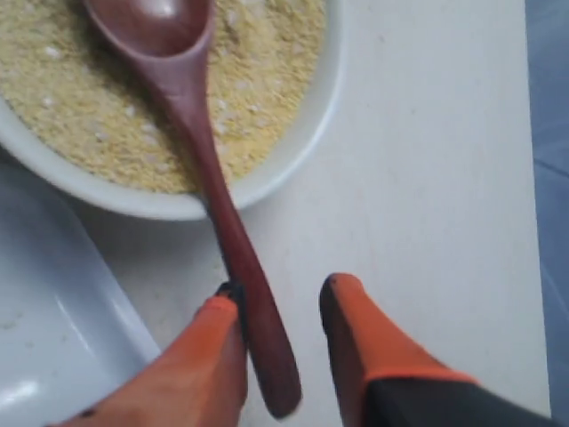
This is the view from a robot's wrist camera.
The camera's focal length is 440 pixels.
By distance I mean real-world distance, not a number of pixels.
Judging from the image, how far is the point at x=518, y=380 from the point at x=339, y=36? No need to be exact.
Around 33 centimeters.

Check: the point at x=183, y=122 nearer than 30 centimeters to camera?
yes

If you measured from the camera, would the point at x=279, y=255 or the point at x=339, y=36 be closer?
The point at x=339, y=36 is closer to the camera.

